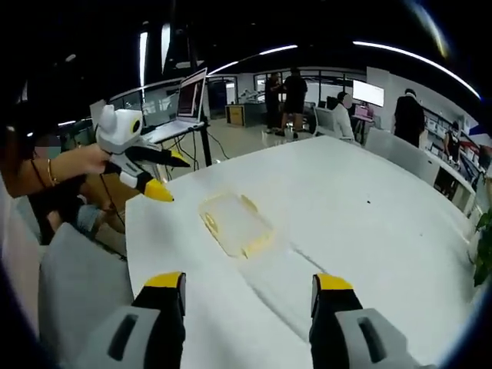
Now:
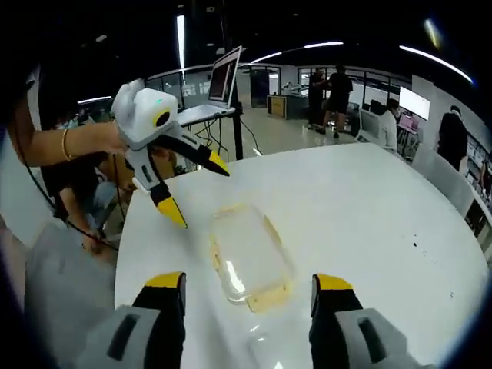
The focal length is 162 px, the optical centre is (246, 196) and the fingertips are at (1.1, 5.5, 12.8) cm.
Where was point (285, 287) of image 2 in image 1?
[267, 237]
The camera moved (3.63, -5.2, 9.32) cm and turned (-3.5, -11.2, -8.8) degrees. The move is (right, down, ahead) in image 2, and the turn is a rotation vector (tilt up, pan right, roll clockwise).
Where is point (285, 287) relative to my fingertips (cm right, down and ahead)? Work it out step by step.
Same point in image 1: (267, 237)
Lens distortion: too large to triangulate
Depth by eye: about 19.5 cm
Right of the camera: about 5.3 cm
Down from the camera: about 12.6 cm
From the fingertips = (right, down, depth) - fingertips = (5.3, 12.6, 19.5) - (1.1, 5.5, 12.8) = (4.2, 7.1, 6.7) cm
Between the fingers? no
